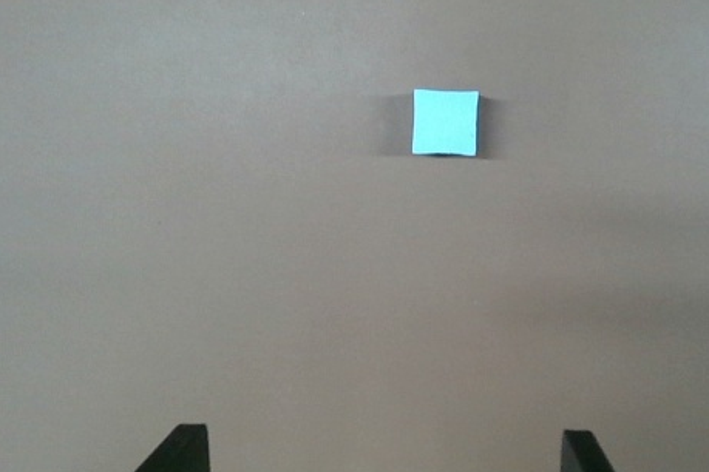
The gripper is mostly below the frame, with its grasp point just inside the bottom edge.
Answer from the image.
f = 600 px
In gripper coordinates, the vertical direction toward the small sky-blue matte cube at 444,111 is up.
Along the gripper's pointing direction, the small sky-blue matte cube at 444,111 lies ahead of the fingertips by 40.3 cm.
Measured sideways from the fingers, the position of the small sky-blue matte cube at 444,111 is 2.9 cm to the right.
